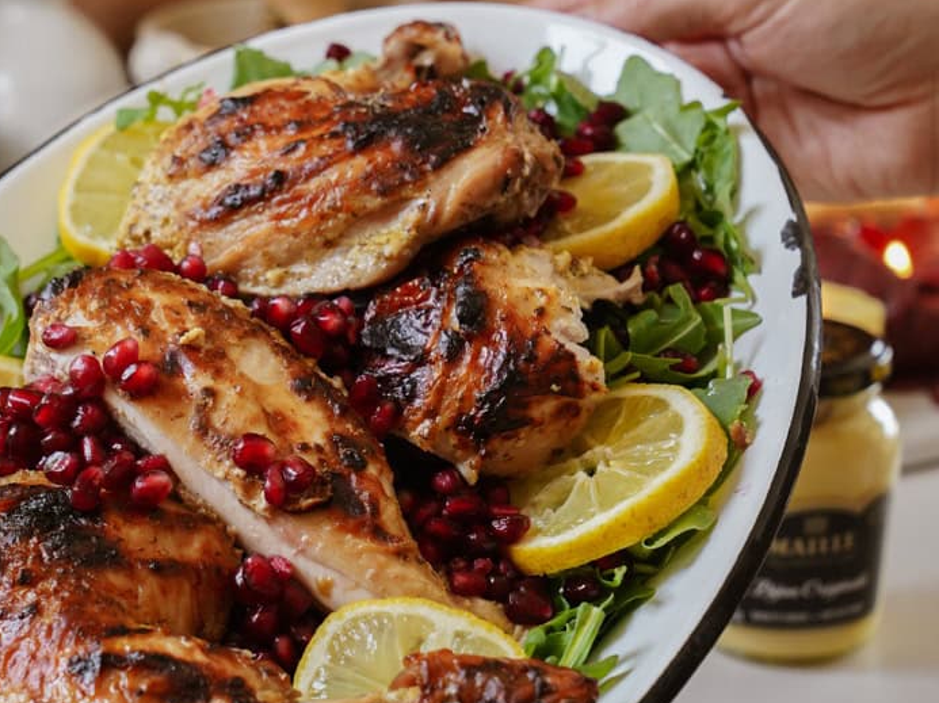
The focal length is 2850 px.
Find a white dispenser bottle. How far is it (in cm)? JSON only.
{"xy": [26, 11], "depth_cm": 126.9}
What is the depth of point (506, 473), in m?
0.82
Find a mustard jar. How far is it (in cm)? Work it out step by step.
Pixel: (828, 516)
Endpoints: (793, 658), (874, 337)
Size in the image = √((874 - 793)² + (658 - 337)²) = 331 px
Actual size ≈ 11.3 cm
Distance = focal length · actual size / size in the image = 2850 · 11.3 / 331 = 97.3 cm
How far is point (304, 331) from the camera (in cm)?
83.5
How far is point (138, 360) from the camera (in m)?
0.81
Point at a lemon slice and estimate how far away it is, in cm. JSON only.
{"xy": [371, 671], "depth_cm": 75.7}
